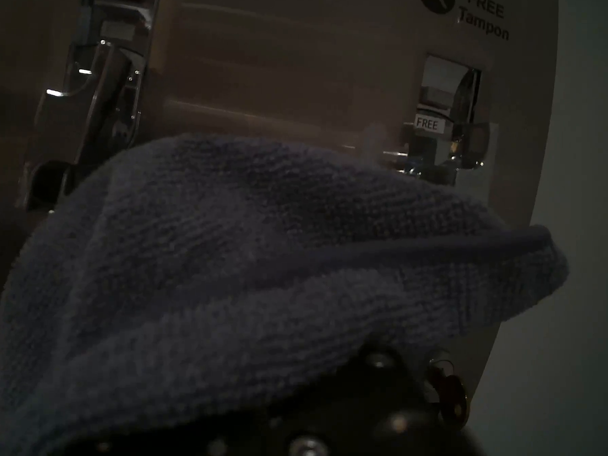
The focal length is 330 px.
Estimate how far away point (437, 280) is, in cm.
7.6
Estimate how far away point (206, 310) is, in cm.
6.4
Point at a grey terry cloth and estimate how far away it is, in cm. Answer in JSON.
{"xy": [210, 273], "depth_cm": 6.9}
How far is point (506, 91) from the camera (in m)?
0.122
